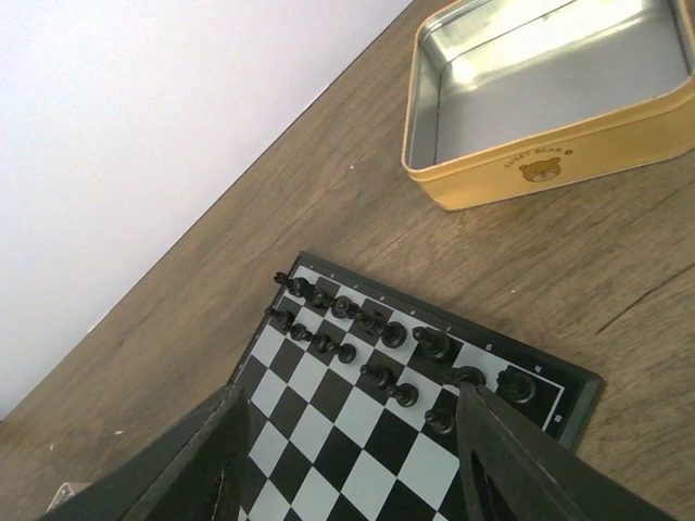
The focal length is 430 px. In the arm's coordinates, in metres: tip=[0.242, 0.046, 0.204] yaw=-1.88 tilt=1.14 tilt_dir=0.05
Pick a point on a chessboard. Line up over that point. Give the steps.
Chessboard: at (353, 398)
Spot straight below the gripper: (573, 483)
Offset right in the picture: about -0.131 m
Offset up in the picture: about 0.061 m
Picture right, in the arm's axes = (cos(yaw), sin(yaw)) = (cos(-1.88), sin(-1.88)) = (-0.304, -0.953)
Picture up, in the arm's axes = (-sin(yaw), cos(yaw)) = (0.953, -0.304)
Move = offset right * picture right + offset up * picture up = -0.131 * (-0.304, -0.953) + 0.061 * (0.953, -0.304) = (0.098, 0.106) m
New position = tip + move = (0.242, 0.046) + (0.098, 0.106) = (0.340, 0.152) m
Distance to move = sqrt(0.098^2 + 0.106^2) = 0.144 m
Lined up already (within 0.02 m)? 0.144 >= 0.02, so no
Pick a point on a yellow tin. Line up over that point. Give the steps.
Yellow tin: at (536, 94)
Spot straight below the gripper: (573, 483)
Offset right in the picture: about 0.048 m (as if seen from straight overhead; perspective puts the point's pixel left of the landing spot)
Offset up in the picture: about 0.286 m
Picture right, in the arm's axes = (cos(yaw), sin(yaw)) = (cos(-1.88), sin(-1.88)) = (-0.304, -0.953)
Picture up, in the arm's axes = (-sin(yaw), cos(yaw)) = (0.953, -0.304)
Move = offset right * picture right + offset up * picture up = 0.048 * (-0.304, -0.953) + 0.286 * (0.953, -0.304) = (0.258, -0.133) m
New position = tip + move = (0.242, 0.046) + (0.258, -0.133) = (0.500, -0.087) m
Distance to move = sqrt(0.258^2 + (-0.133)^2) = 0.290 m
Lined up already (within 0.02 m)? 0.290 >= 0.02, so no
